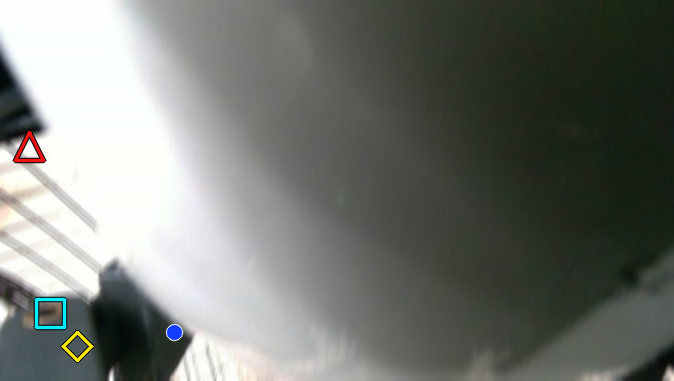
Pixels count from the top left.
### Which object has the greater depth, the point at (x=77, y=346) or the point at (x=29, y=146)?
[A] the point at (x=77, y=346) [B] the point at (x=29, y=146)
B

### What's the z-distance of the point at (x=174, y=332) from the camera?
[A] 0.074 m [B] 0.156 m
A

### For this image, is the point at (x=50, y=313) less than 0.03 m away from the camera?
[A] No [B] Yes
A

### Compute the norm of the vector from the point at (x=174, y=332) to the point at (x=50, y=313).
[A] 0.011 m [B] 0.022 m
B

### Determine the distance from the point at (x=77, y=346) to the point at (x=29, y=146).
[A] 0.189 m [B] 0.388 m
B

